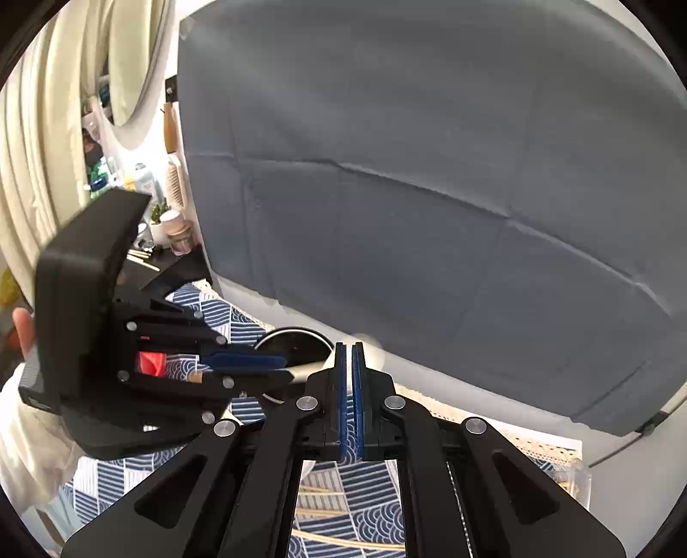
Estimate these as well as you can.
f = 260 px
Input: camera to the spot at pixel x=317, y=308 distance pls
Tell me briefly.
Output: The camera is 0.50 m from the spot at pixel x=317, y=308.
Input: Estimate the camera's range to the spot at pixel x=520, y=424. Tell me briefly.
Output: I'd say 0.36 m.
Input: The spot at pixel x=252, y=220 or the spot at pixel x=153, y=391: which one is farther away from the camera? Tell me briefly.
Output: My answer is the spot at pixel x=252, y=220.
